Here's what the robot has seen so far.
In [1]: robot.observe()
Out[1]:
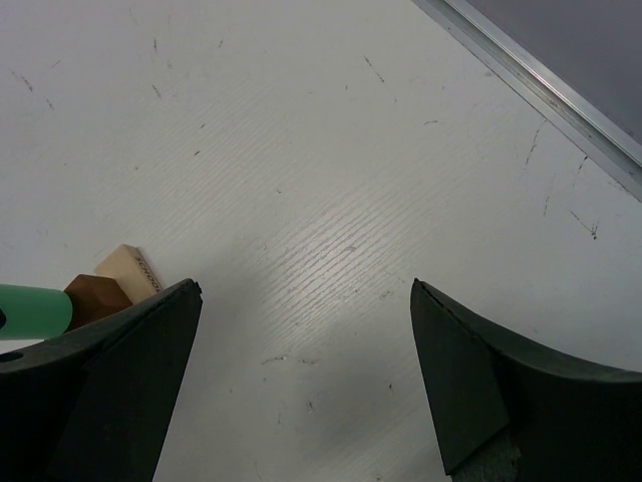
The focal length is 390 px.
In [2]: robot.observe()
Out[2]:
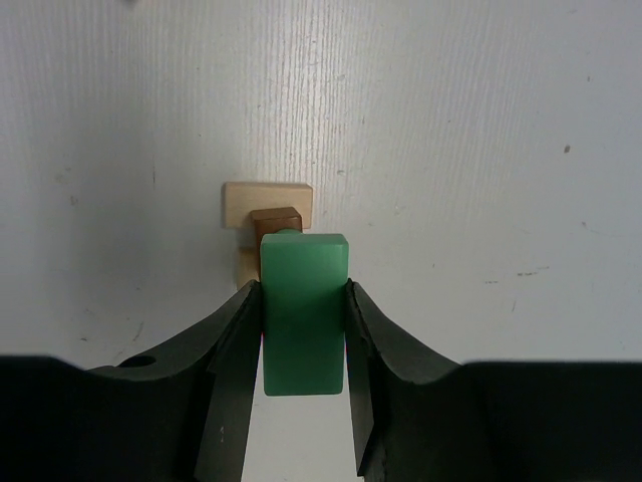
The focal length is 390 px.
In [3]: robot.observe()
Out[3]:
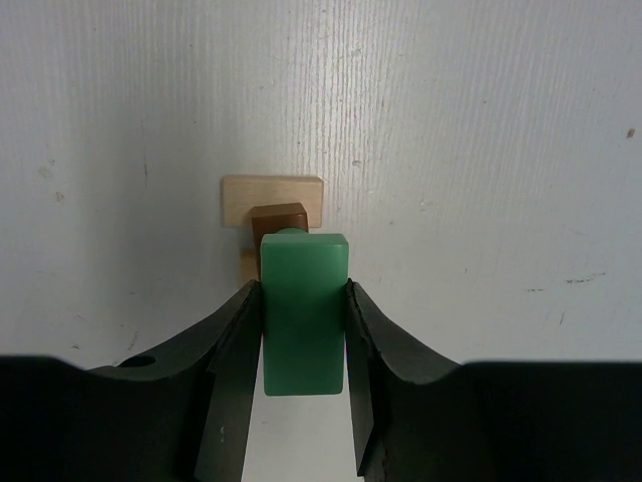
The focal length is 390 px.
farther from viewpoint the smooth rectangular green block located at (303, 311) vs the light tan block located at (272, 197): light tan block
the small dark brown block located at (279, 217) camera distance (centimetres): 20.8
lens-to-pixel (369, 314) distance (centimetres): 10.7
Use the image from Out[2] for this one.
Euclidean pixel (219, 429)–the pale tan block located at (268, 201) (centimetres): 19.7
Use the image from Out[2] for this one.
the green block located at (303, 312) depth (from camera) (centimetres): 13.8
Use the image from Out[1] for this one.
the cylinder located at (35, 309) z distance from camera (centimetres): 20.8
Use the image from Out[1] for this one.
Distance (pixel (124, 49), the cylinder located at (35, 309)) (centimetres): 23.0
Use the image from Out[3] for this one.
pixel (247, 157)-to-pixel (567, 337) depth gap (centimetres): 7.6
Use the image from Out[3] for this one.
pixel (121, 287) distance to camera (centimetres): 25.1
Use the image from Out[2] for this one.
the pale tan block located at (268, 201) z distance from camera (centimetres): 26.8
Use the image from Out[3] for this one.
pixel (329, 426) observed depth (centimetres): 30.6
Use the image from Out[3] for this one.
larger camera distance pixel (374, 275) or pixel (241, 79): pixel (374, 275)
